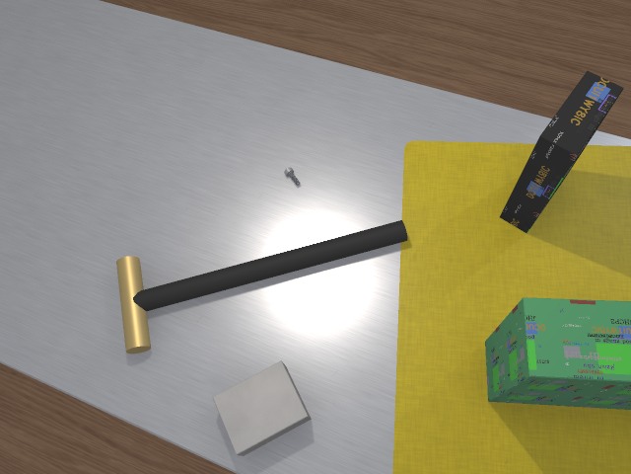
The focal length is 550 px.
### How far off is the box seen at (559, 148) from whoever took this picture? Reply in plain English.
The depth is 48.5 centimeters.

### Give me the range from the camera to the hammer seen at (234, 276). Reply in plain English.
The depth is 62.4 centimeters.

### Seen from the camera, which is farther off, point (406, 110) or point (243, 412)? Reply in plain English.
Point (406, 110), I'd say.

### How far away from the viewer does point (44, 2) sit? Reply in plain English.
It's about 86.1 centimeters away.

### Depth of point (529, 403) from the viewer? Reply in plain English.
It's about 55.8 centimeters away.

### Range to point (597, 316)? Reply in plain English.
About 42.9 centimeters from the camera.

